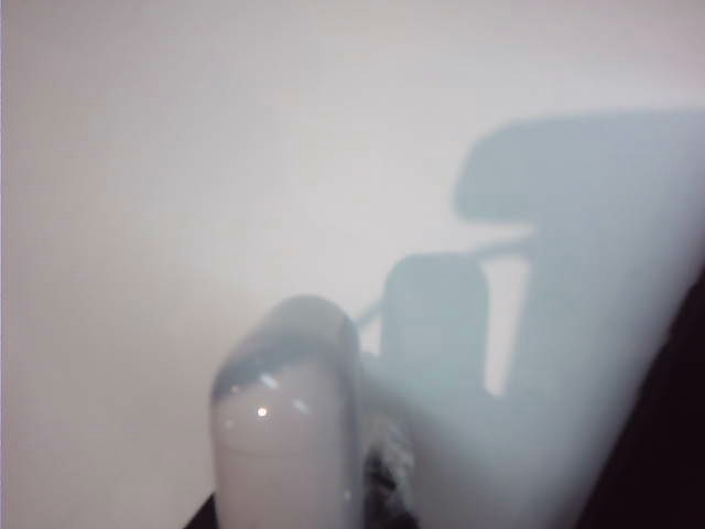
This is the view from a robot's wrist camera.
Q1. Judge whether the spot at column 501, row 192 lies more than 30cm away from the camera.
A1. Nope

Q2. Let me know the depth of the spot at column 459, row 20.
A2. Approx. 0.162m

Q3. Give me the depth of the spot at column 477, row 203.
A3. Approx. 0.149m

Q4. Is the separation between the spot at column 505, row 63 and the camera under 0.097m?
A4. Nope

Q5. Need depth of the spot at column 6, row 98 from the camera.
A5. Approx. 0.311m

